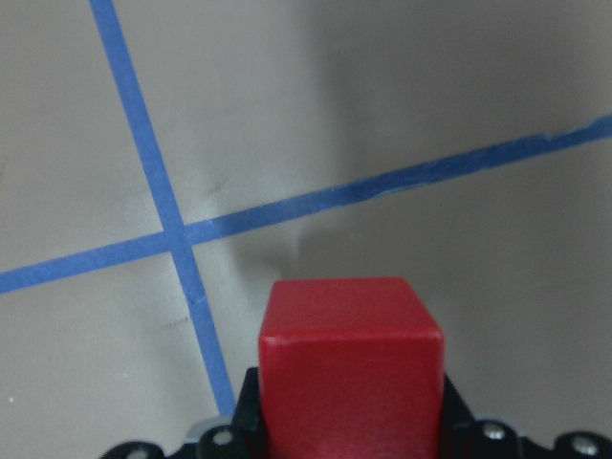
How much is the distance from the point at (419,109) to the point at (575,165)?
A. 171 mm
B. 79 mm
B.
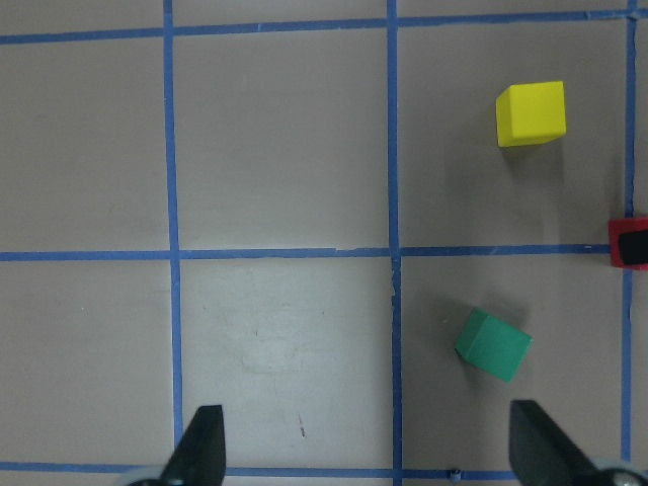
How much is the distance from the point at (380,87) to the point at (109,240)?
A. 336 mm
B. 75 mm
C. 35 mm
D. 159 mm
A.
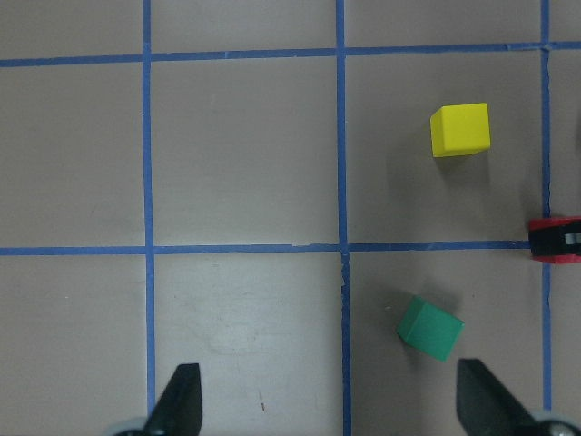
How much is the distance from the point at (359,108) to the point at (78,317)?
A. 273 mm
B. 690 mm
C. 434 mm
C.
